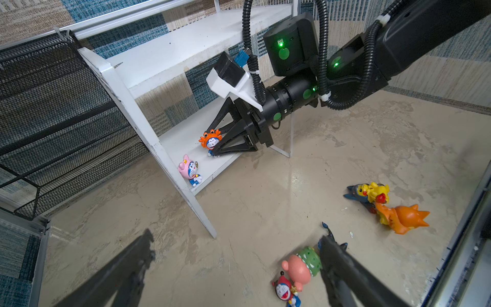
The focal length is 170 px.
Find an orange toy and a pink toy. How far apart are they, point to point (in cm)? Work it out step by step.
Orange toy: at (403, 218), depth ≈ 30.8 cm
Pink toy: at (188, 166), depth ≈ 26.6 cm
Offset in the image plane ≈ 38.5 cm
Depth offset = 30.8 − 26.6 = 4.2 cm
Distance = √(offset in the image plane² + depth offset²) = √(38.5² + 4.2²) = 38.7 cm
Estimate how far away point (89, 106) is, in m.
0.517
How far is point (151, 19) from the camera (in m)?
0.512
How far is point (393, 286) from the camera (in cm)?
27.8
